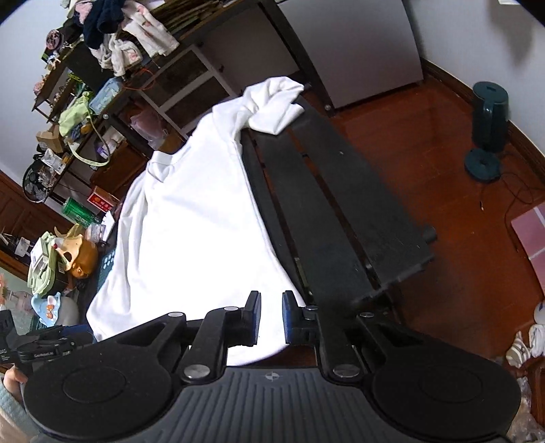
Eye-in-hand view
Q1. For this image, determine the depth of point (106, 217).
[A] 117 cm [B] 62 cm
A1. B

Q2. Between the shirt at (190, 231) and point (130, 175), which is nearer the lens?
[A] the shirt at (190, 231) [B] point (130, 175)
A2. A

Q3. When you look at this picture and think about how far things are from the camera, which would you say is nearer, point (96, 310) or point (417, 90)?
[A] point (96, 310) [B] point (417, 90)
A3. A

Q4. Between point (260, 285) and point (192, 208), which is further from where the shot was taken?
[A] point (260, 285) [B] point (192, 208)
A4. B

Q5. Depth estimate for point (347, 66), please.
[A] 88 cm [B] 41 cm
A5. A

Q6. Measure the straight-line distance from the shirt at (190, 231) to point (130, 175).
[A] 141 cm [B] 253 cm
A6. A

